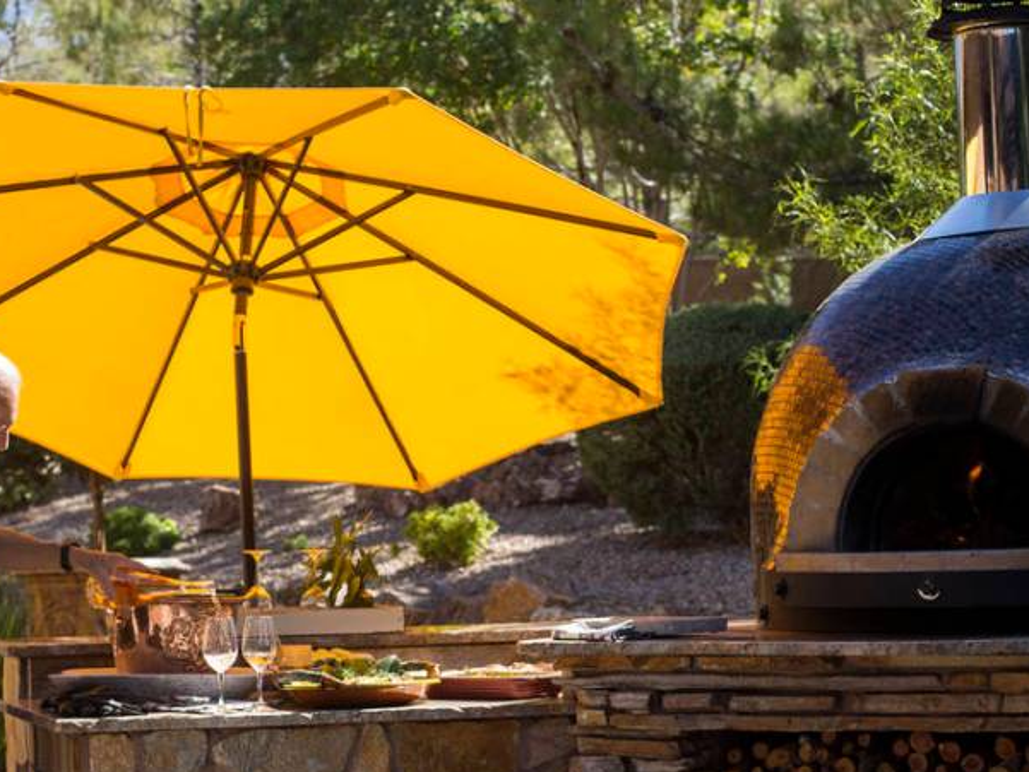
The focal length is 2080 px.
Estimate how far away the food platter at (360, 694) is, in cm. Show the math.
Endpoints: (277, 695), (424, 695)
Real size ≈ 37.3 cm
Apparent size = 424 - 277 = 147 px
Distance = focal length × real size / apparent size = 2080 × 37.3 / 147 = 527.8 cm
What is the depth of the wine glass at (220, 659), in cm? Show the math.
Endpoints: (219, 608), (219, 709)
Real size ≈ 25.0 cm
Apparent size = 709 - 608 = 101 px
Distance = focal length × real size / apparent size = 2080 × 25.0 / 101 = 514.9 cm
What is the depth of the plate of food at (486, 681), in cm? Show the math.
Endpoints: (429, 685), (558, 685)
Real size ≈ 34.2 cm
Apparent size = 558 - 429 = 129 px
Distance = focal length × real size / apparent size = 2080 × 34.2 / 129 = 551.4 cm
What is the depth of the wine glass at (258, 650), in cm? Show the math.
Endpoints: (260, 610), (260, 703)
Real size ≈ 23.5 cm
Apparent size = 703 - 610 = 93 px
Distance = focal length × real size / apparent size = 2080 × 23.5 / 93 = 525.6 cm
